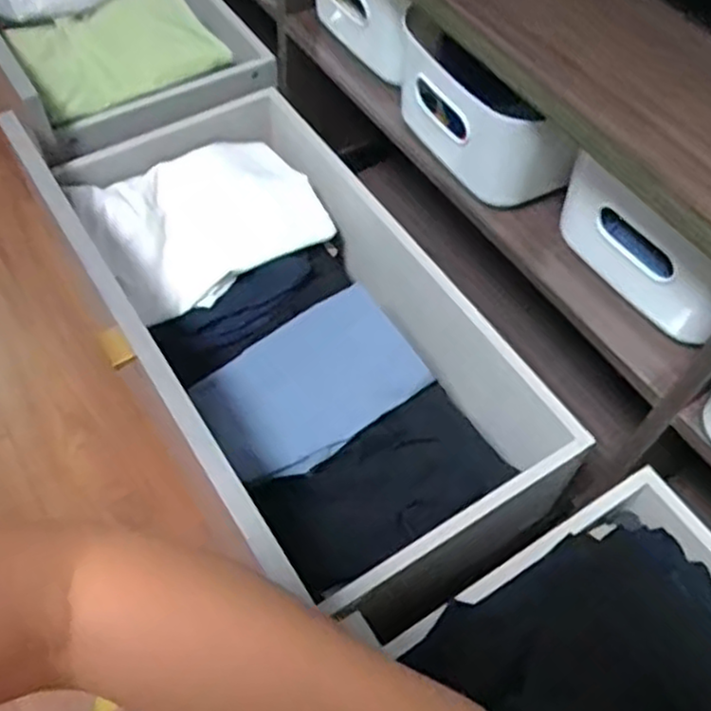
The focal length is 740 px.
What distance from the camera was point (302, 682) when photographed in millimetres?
258

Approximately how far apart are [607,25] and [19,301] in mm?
947

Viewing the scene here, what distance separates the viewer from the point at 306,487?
29.05 inches

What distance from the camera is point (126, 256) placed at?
0.85 m

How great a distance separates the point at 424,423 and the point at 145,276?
36.8 cm

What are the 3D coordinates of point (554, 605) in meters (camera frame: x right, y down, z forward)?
(0.150, 0.188, 0.556)

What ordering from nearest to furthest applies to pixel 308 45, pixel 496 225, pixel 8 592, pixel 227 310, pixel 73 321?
pixel 8 592, pixel 496 225, pixel 227 310, pixel 308 45, pixel 73 321

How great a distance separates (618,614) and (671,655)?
0.140ft

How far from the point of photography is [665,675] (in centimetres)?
50.6

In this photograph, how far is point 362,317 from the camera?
2.655 feet

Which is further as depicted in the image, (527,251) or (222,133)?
(222,133)

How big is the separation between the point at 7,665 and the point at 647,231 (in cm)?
53.8

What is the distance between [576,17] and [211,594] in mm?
508

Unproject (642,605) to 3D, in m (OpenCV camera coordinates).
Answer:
(0.209, 0.182, 0.538)

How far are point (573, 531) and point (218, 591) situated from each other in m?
0.44

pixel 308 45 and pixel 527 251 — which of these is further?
pixel 308 45

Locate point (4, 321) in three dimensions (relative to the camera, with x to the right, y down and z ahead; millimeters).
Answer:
(-552, -53, 1160)

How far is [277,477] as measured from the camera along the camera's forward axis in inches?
28.89

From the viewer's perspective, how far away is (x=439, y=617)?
1.905ft

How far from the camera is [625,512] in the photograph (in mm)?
685

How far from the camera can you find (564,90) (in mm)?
557

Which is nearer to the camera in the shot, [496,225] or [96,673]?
[96,673]

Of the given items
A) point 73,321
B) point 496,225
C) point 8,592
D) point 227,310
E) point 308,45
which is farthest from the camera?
point 73,321
